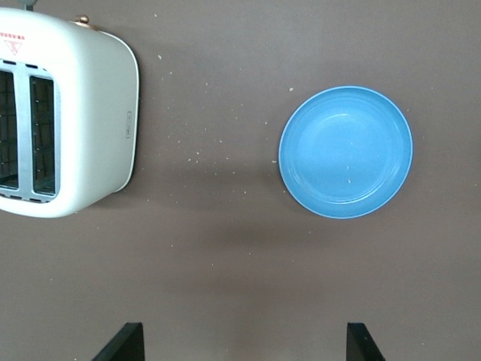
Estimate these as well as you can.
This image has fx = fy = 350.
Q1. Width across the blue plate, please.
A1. 19.8 centimeters

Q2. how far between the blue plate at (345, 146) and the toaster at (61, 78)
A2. 37.6 centimeters

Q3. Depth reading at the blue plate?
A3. 52.4 centimeters

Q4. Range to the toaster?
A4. 35.2 centimeters

